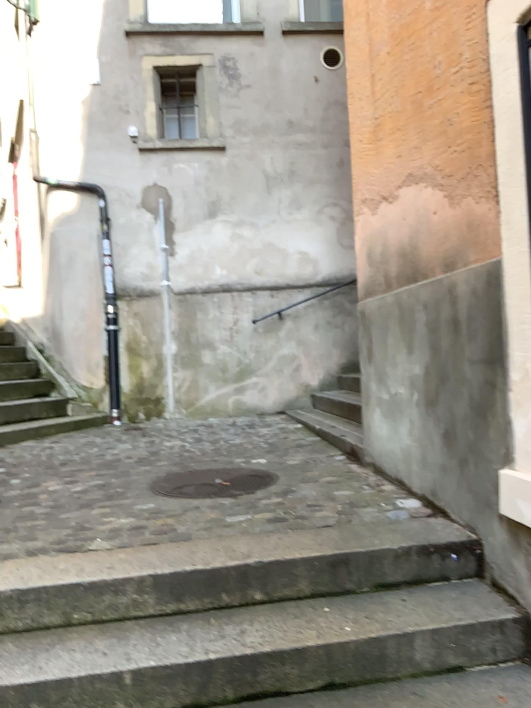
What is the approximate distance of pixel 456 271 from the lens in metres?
2.29

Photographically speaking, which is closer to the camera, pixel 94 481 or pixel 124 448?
pixel 94 481

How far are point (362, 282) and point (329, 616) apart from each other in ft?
6.22

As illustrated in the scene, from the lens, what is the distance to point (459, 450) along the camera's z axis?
2.33m

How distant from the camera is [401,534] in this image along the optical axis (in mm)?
2297

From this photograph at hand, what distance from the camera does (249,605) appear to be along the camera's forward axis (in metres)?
2.06

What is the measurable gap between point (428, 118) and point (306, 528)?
176cm

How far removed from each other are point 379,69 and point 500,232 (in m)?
1.45

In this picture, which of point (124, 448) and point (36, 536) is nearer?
point (36, 536)

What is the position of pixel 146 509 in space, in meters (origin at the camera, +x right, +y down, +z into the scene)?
(-0.56, 0.73, 2.75)

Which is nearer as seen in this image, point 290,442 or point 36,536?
point 36,536

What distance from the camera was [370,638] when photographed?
6.08 ft

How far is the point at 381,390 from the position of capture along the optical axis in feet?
10.4

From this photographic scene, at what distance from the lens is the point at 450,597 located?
2.06 metres

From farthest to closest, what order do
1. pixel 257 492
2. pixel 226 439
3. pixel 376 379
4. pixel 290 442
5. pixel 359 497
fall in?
pixel 226 439
pixel 290 442
pixel 376 379
pixel 257 492
pixel 359 497

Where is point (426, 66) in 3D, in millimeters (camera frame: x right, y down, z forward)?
(662, -1187, 2451)

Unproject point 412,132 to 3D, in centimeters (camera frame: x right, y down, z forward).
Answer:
(65, -98, 263)

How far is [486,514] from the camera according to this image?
215 centimetres

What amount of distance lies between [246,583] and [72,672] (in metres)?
0.63

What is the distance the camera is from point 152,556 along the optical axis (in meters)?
2.15

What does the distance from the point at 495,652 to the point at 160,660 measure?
107 centimetres

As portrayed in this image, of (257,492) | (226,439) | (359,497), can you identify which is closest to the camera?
(359,497)

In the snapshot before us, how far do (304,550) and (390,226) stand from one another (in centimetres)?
165
